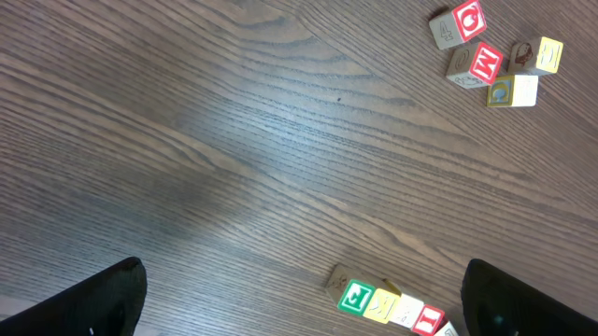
1. If the whitish block near [514, 89] tows the green block near [358, 294] behind it, which way is the pair heading in the image, right or left?
(A) left (B) right
(B) right
2. If the green block near [358, 294] were exchanged with the whitish block near [514, 89], would the green block near [358, 294] have to travel leftward in the camera's view?
(A) yes (B) no
(B) no
3. Seen from the camera, would moving rightward make the gripper's sideways miss of the pale block near [460, 23] worse?
(A) yes (B) no
(B) no
